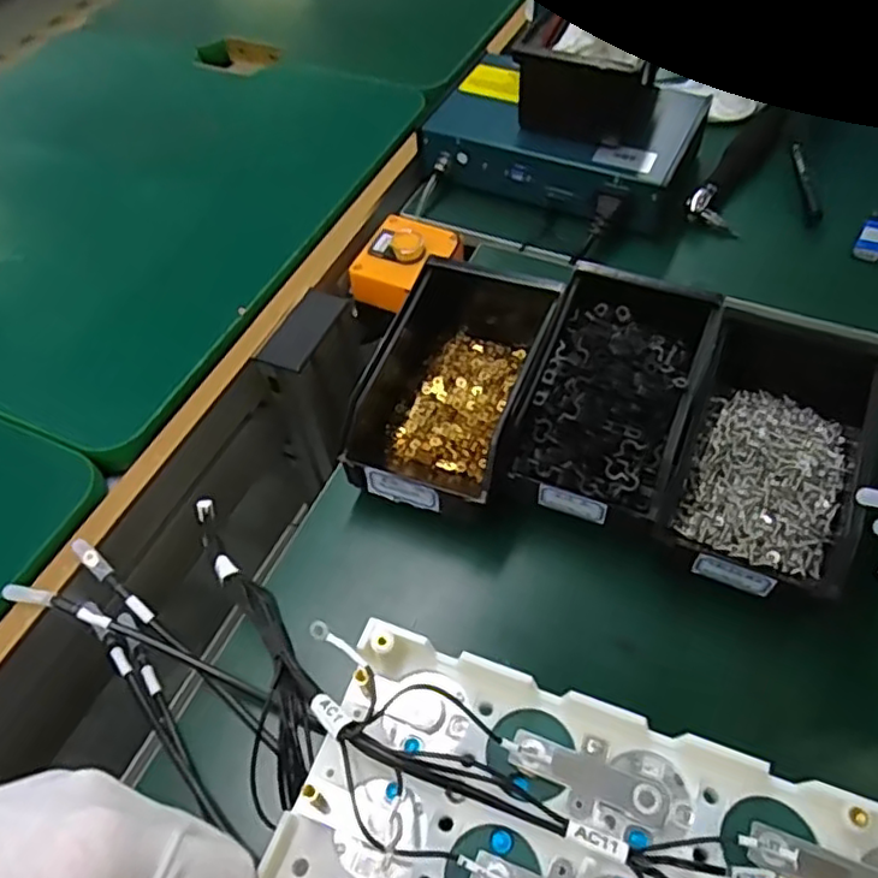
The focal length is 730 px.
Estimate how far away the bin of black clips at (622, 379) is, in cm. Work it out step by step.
Opposite edges: (644, 279), (566, 513)
True span parallel to the image plane: about 16.9 cm
Span in pixels = sqrt((644 - 566)^2 + (513 - 279)^2) = 247 px
Depth = focal length * true span / span in pixels = 730 * 16.9 / 247 = 49.9 cm
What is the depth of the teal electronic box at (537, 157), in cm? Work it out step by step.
Opposite edges: (432, 116), (691, 165)
True span parallel to the image plane: about 24.8 cm
Span in pixels = sqrt((691 - 432)^2 + (165 - 116)^2) = 264 px
Depth = focal length * true span / span in pixels = 730 * 24.8 / 264 = 68.6 cm
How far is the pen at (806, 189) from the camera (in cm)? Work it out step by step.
Opposite edges: (796, 141), (816, 224)
True span parallel to the image plane: about 7.8 cm
Span in pixels = sqrt((816 - 796)^2 + (224 - 141)^2) = 85 px
Depth = focal length * true span / span in pixels = 730 * 7.8 / 85 = 67.0 cm
